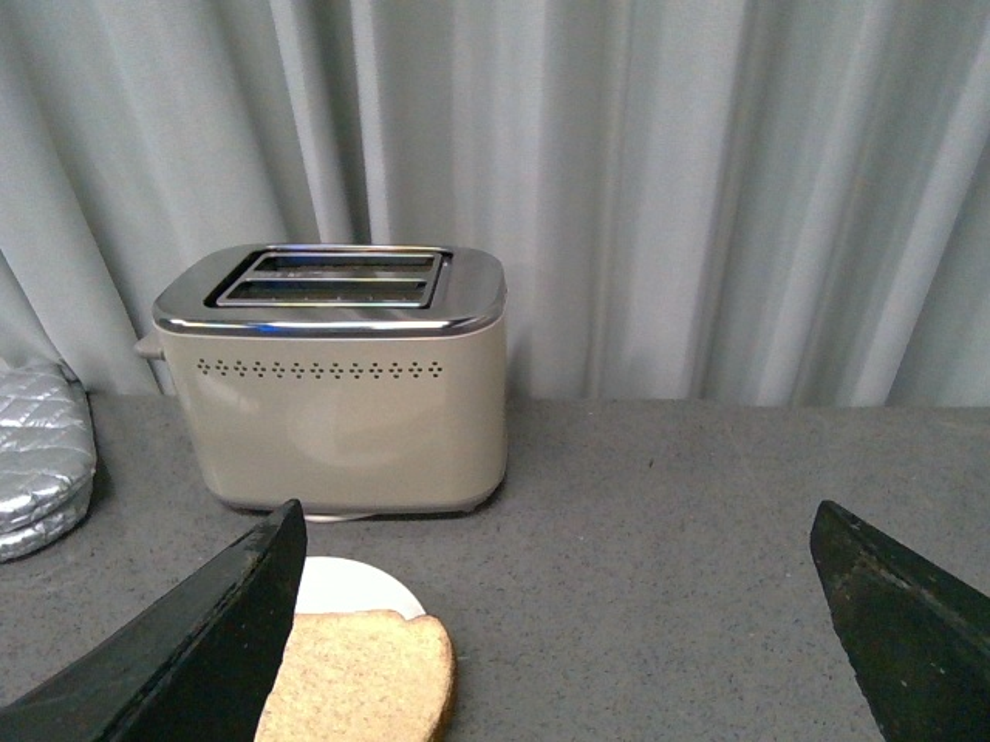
To drag the toaster toward the centre of the photo, which way should it be pulled, left or right? right
Splitting the photo down the middle, which half would be wrong to throw away if the toaster is needed, left or right? left
